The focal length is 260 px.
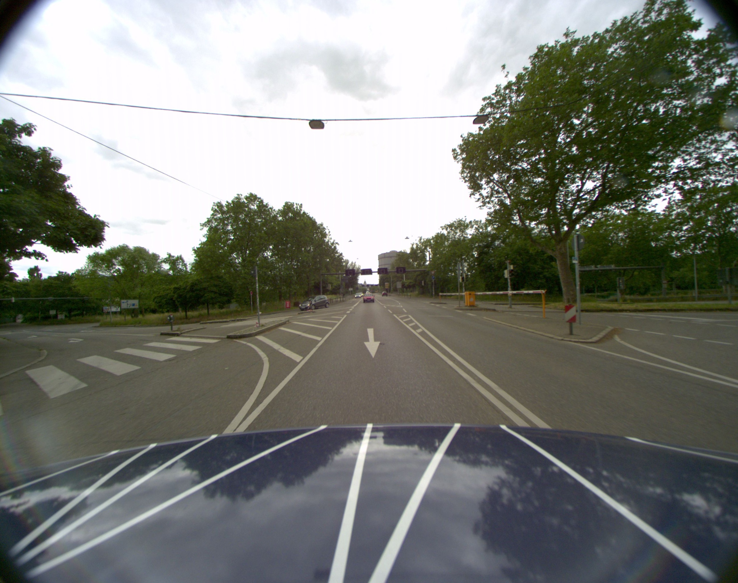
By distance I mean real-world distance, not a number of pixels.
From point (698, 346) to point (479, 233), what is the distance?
37968mm

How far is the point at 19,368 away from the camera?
793 cm

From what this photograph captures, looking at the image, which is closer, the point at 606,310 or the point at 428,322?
the point at 428,322

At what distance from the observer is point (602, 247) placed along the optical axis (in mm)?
43952

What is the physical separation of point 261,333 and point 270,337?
0.77m

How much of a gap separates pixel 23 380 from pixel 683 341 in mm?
17500

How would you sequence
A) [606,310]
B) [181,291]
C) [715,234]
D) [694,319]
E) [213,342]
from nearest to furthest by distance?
[213,342] < [694,319] < [606,310] < [181,291] < [715,234]

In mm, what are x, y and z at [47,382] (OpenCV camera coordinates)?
(-7652, 2092, 6139)

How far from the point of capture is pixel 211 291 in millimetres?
29160

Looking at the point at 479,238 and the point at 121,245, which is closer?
the point at 479,238

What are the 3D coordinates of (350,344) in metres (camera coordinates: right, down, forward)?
(-0.64, 1.64, 8.47)

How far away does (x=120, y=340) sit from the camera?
14473mm

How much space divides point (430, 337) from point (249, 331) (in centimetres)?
823

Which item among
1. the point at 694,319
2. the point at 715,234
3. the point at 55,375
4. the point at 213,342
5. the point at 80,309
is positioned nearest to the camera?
the point at 55,375

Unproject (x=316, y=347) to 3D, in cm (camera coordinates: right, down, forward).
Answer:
(-169, 167, 817)

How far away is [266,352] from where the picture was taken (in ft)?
25.6

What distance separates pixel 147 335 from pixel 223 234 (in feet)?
83.2

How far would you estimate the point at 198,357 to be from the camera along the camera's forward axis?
784 cm

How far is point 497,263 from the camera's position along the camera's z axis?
34042 mm

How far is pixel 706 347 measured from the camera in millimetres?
6462

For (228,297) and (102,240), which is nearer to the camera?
(102,240)

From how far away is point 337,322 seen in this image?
14803 mm

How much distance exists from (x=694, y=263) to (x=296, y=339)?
52.4 meters
